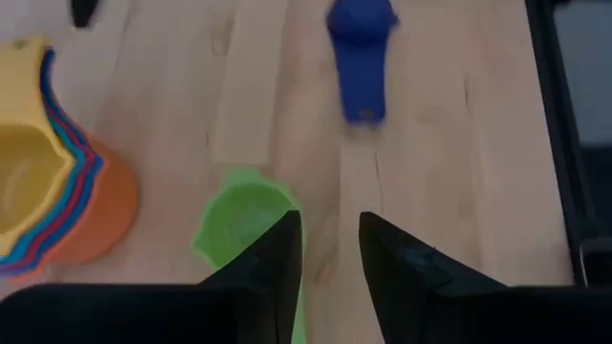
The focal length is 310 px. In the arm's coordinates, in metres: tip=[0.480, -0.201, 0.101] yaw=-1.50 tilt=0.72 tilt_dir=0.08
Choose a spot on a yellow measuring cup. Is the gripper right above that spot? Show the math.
Yellow measuring cup: at (36, 161)
Going straight down, the gripper lands at: (325, 259)
Error right in the picture ≈ -0.152 m
Error up in the picture ≈ 0.043 m
Picture right, in the arm's axes = (cos(yaw), sin(yaw)) = (cos(-1.50), sin(-1.50)) = (0.071, -0.997)
Picture up, in the arm's axes = (-sin(yaw), cos(yaw)) = (0.997, 0.071)
Move = error right × picture right + error up × picture up = -0.152 × (0.071, -0.997) + 0.043 × (0.997, 0.071) = (0.032, 0.155) m
Target = tip + move = (0.480, -0.201) + (0.032, 0.155) = (0.512, -0.046) m
Distance to move = √(0.032² + 0.155²) = 0.158 m
Lined up (within 0.02 m)? 0.158 ≥ 0.02, so no
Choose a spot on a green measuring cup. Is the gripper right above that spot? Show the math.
Green measuring cup: at (253, 202)
Going straight down, the gripper lands at: (325, 259)
Error right in the picture ≈ -0.045 m
Error up in the picture ≈ 0.032 m
Picture right, in the arm's axes = (cos(yaw), sin(yaw)) = (cos(-1.50), sin(-1.50)) = (0.071, -0.997)
Picture up, in the arm's axes = (-sin(yaw), cos(yaw)) = (0.997, 0.071)
Move = error right × picture right + error up × picture up = -0.045 × (0.071, -0.997) + 0.032 × (0.997, 0.071) = (0.029, 0.047) m
Target = tip + move = (0.480, -0.201) + (0.029, 0.047) = (0.509, -0.154) m
Distance to move = √(0.029² + 0.047²) = 0.055 m
Lined up (within 0.02 m)? 0.055 ≥ 0.02, so no
